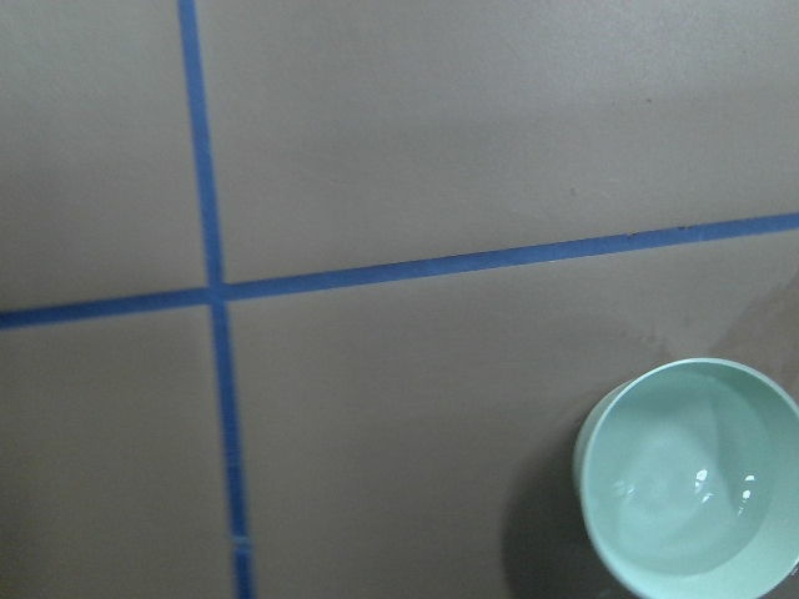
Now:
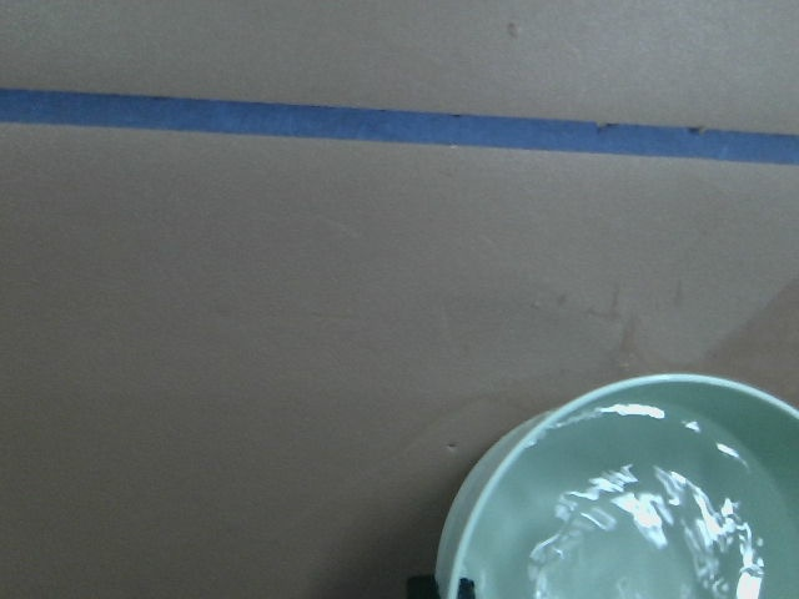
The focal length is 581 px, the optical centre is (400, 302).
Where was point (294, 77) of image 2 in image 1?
[463, 240]
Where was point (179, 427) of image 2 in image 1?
[436, 431]
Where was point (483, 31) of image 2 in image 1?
[558, 196]
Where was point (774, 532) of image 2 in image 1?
[761, 441]
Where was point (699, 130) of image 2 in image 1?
[685, 227]
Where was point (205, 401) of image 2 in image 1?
[447, 416]
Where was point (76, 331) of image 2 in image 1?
[377, 390]
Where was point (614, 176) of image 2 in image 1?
[641, 261]
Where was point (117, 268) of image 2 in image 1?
[392, 355]
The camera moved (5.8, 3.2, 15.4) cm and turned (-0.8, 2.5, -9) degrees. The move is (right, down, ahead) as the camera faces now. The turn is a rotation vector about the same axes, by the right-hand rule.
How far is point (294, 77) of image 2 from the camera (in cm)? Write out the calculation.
Same point in image 1: (463, 240)
Lens distortion: small
With the camera's turn undone = (463, 240) rotated by (0.8, -2.5, 9) degrees = (447, 241)
Disparity in y = 241 - 77 = 164 px
Pixels from centre = 241 - 302 = -61 px
Depth = (focal length * move down - pixels from centre * move ahead) / disparity = (581 * 3.2 - (-61) * 15.4) / 164 = (1859.2 - (-939.4)) / 164 = 2798.6 / 164 = 17.1 cm
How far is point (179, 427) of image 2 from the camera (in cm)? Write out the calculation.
Same point in image 1: (436, 431)
Lens distortion: small
With the camera's turn undone = (436, 431) rotated by (0.8, -2.5, 9) degrees = (391, 424)
Disparity in x = 391 - 179 = 212 px
Pixels from centre = 391 - 400 = -9 px
Depth = (focal length * move right - pixels from centre * move ahead) / disparity = (581 * 5.8 - (-9) * 15.4) / 212 = (3369.8 - (-138.6)) / 212 = 3508.4 / 212 = 16.5 cm
